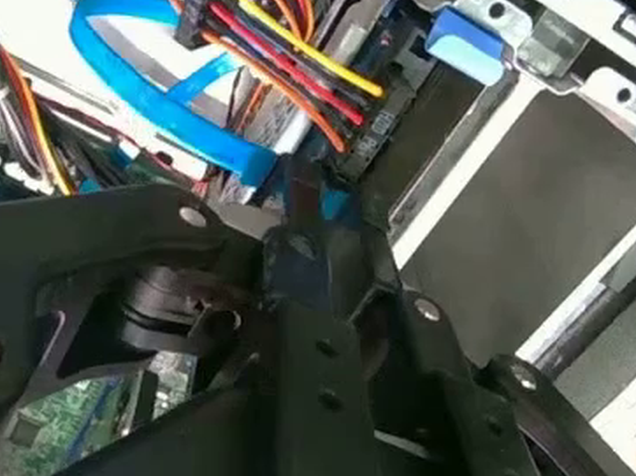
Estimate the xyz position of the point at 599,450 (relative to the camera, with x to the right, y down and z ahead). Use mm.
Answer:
(43, 33, 109)

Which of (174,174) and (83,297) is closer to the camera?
(83,297)

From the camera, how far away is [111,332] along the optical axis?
0.11 m

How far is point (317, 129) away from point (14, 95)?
0.12 metres

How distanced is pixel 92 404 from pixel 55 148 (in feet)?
0.60

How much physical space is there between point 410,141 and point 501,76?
25 millimetres

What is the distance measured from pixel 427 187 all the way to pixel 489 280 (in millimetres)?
72

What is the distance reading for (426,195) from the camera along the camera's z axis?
0.567 ft

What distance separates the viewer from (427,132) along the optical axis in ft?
0.55

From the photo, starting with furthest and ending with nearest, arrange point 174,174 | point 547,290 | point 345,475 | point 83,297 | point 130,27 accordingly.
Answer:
point 130,27
point 174,174
point 547,290
point 83,297
point 345,475

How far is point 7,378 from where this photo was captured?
68mm

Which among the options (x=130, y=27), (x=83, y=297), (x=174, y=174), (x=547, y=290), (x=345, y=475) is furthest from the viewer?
(x=130, y=27)

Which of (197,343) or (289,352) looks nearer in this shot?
(289,352)

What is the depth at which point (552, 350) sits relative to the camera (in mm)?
179

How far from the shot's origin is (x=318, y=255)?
11.6 cm

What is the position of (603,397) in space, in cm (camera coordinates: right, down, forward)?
(7.2, 4.1, 18.1)

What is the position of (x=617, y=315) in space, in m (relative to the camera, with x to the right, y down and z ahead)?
(0.070, 0.018, 0.168)

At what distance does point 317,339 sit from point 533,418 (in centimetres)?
4.4

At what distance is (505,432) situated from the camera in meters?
0.10

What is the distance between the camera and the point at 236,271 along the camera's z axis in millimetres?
114

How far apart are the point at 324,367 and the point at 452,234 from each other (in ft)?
0.70

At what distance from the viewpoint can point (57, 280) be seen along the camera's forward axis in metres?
0.09
